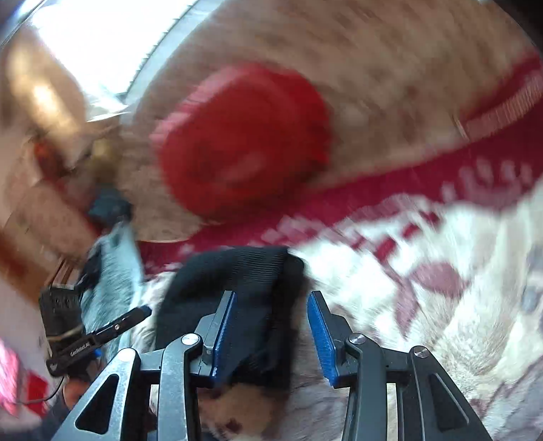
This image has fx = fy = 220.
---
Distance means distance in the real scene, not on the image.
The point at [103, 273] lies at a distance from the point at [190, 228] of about 334 millimetres.
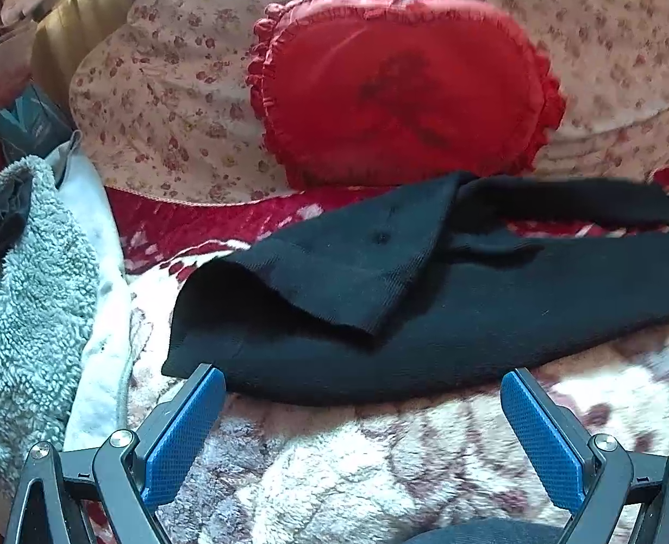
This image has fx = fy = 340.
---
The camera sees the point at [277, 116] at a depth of 401 millimetres.
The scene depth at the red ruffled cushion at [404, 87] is 350 millimetres.
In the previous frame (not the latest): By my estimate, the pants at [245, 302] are 152 millimetres from the camera.
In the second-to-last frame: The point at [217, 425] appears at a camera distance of 141 millimetres.
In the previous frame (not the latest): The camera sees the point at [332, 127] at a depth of 366 millimetres.
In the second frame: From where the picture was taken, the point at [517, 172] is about 422 millimetres away.
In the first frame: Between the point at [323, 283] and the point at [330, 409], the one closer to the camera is the point at [330, 409].
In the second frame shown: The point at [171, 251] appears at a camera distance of 405 millimetres.
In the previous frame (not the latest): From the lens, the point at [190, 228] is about 685 millimetres away.
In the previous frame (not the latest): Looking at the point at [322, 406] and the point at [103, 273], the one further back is the point at [103, 273].
